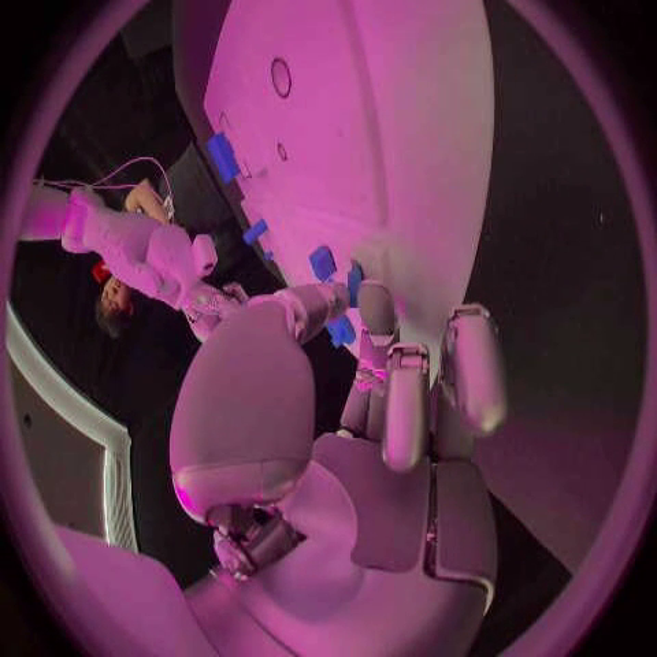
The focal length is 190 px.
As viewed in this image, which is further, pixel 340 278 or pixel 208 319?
pixel 208 319

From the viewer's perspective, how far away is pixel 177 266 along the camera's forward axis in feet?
0.75

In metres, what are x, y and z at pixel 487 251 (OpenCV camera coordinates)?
(0.078, -0.031, 0.069)

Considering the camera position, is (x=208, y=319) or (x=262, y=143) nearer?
(x=262, y=143)

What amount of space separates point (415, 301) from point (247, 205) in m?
0.31

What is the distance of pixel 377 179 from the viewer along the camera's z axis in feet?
0.28

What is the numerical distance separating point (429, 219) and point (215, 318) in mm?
312

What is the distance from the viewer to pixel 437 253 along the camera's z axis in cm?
9.0

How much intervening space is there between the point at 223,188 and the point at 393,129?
588 mm

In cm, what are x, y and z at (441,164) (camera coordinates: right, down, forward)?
(4.8, -5.8, 6.0)

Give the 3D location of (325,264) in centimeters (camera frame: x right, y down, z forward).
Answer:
(-0.5, -4.6, 16.3)

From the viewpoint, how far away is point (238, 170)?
0.699ft

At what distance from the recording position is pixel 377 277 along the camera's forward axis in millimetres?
139

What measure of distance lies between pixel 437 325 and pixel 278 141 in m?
0.17

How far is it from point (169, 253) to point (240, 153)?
173mm

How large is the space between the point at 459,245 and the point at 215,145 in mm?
302

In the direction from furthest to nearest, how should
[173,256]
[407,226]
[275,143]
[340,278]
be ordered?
1. [173,256]
2. [340,278]
3. [275,143]
4. [407,226]

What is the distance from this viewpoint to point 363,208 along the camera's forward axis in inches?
4.00

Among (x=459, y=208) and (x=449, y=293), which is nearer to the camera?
(x=459, y=208)

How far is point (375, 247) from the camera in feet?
0.40

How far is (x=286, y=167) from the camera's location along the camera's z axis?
133mm

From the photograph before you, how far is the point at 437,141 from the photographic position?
5.5cm

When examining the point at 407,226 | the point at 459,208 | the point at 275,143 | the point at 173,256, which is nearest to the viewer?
the point at 459,208
